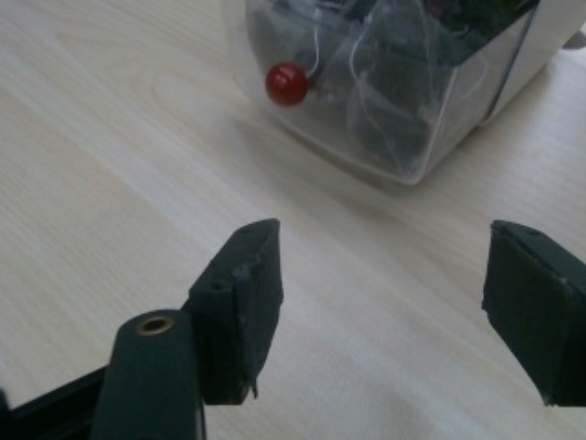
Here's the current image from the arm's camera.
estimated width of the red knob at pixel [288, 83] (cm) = 1.7
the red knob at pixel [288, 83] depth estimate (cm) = 15.6
